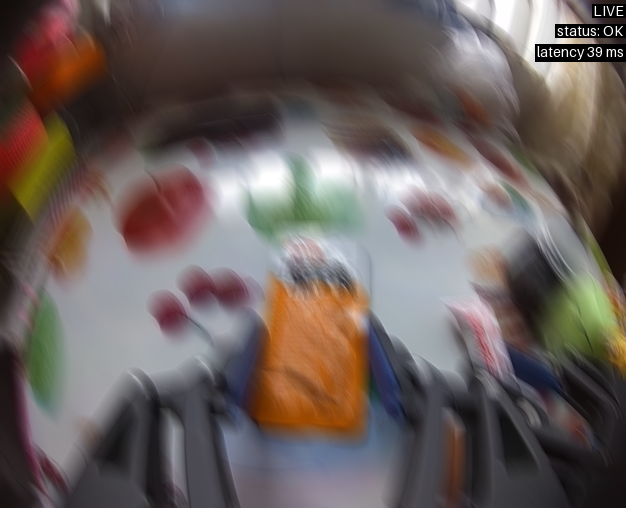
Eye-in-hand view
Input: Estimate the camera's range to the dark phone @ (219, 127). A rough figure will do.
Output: 0.23 meters
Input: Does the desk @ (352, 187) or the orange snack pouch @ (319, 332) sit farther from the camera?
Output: the desk
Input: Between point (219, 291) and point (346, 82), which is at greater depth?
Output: point (346, 82)
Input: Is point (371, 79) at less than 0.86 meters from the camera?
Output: yes
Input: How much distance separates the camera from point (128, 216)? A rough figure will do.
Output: 0.17 meters
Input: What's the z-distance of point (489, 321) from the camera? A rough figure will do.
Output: 0.11 meters
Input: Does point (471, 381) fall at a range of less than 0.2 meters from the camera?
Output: yes
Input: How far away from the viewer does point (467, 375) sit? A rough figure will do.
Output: 0.10 meters
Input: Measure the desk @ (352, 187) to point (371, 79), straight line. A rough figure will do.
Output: 0.37 meters
